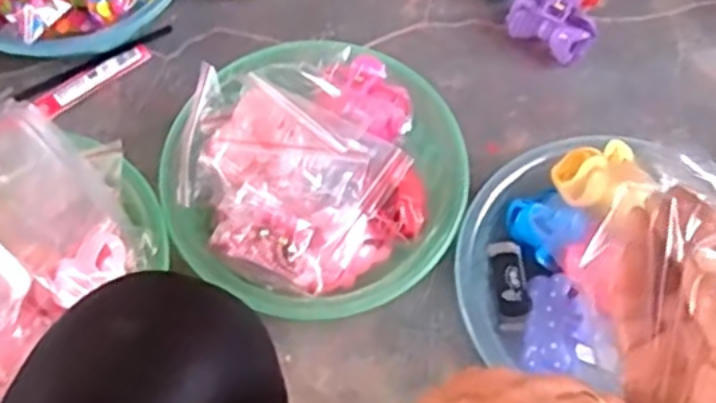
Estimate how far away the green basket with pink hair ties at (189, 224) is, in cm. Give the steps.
Opposite edges: (157, 180), (469, 180)
Actual span ≈ 25.0 cm
Span in pixels = 469 - 157 = 312 px
Focal length ≈ 810 px
Distance = focal length · actual span / span in pixels = 810 · 25.0 / 312 = 64.9 cm
